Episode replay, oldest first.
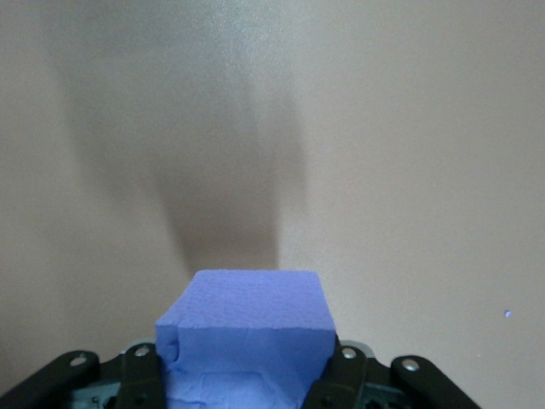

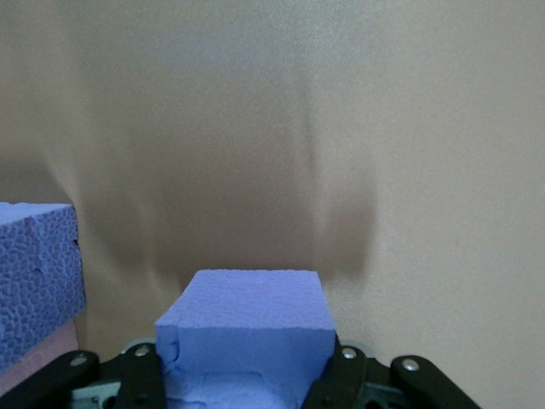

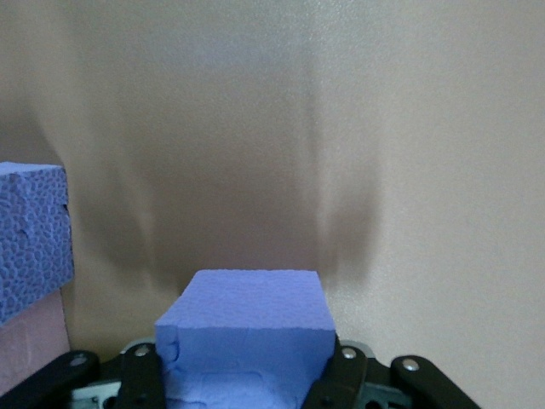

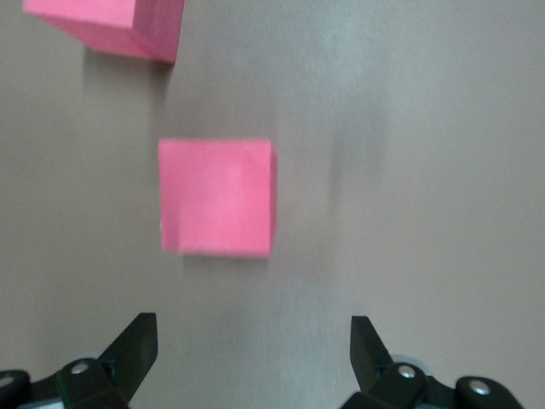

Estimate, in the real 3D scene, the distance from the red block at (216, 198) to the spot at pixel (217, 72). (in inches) 4.0 inches.
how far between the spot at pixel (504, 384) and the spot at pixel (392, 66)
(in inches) 9.4 inches.
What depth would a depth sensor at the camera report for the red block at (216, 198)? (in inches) 6.8 inches.
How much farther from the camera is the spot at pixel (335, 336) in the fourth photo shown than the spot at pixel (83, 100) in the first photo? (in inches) 1.3 inches.
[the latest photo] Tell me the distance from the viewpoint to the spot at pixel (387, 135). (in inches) 8.7 inches.
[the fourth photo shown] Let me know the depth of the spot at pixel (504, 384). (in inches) 9.3 inches.
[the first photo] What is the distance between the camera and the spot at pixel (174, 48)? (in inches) 8.1 inches.
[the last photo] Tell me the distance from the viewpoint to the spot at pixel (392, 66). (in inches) 8.4 inches.
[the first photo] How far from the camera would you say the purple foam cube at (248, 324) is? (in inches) 4.3 inches.
